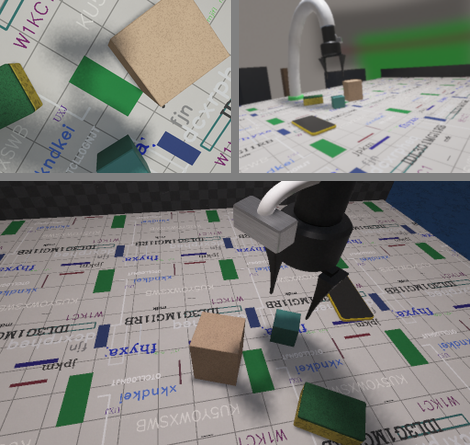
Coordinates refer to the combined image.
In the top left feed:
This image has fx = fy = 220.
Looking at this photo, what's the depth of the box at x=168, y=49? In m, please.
0.181

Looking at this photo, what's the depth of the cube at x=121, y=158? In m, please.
0.240

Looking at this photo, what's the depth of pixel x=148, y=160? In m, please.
0.293

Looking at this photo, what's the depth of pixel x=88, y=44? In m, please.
0.269

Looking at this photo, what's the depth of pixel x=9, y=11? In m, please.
0.259

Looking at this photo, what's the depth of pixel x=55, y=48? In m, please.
0.267

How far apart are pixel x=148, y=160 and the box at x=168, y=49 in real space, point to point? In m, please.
0.170

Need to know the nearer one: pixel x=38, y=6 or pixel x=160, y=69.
pixel x=160, y=69

